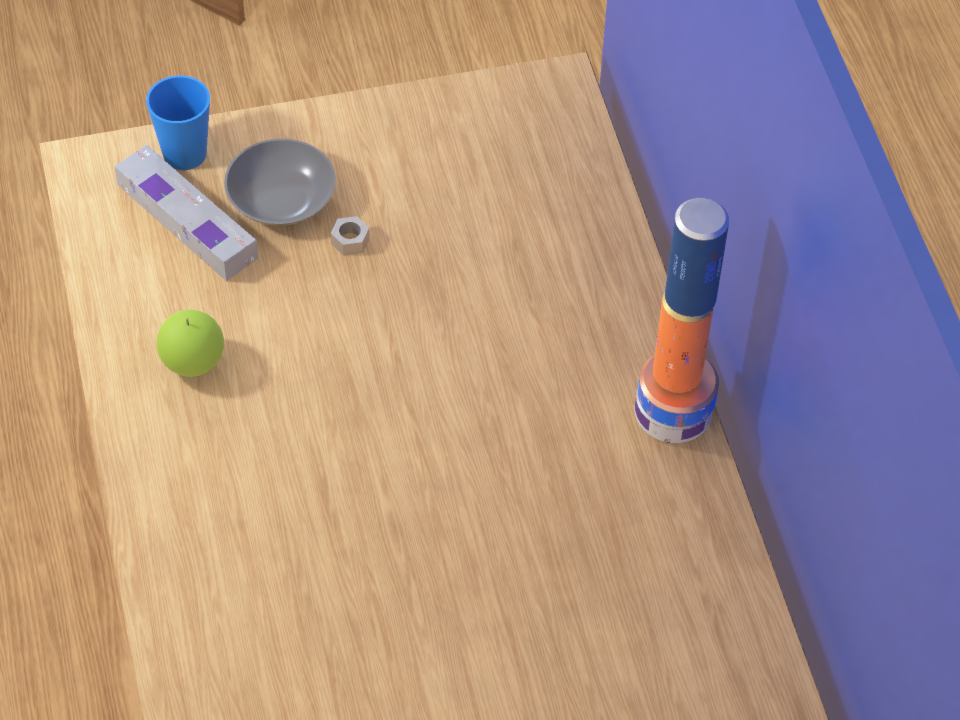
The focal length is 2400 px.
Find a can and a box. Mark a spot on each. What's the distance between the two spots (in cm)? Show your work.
Can: at (696, 257), depth ≈ 236.2 cm
Box: at (186, 212), depth ≈ 273.1 cm
Gap across the image ≈ 55.1 cm
Depth gap = 273.1 - 236.2 = 36.9 cm
Total distance = sqrt(gap across the image^2 + depth gap^2) = sqrt(55.1^2 + 36.9^2) = 66.3 cm
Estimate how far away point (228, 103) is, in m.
3.74
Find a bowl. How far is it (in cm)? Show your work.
Pixel: (280, 181)
Edge pixels: (224, 182), (335, 182)
Size in pixels = 335 - 224 = 111 px
True size ≈ 12.8 cm
Depth = focal length * true size / size in pixels = 2400 * 12.8 / 111 = 276.8 cm
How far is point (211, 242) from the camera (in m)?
2.71
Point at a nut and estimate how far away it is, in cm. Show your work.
Pixel: (347, 228)
Edge pixels: (331, 236), (368, 236)
Size in pixels = 368 - 331 = 37 px
True size ≈ 4.2 cm
Depth = focal length * true size / size in pixels = 2400 * 4.2 / 37 = 272.4 cm
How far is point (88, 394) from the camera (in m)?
2.62
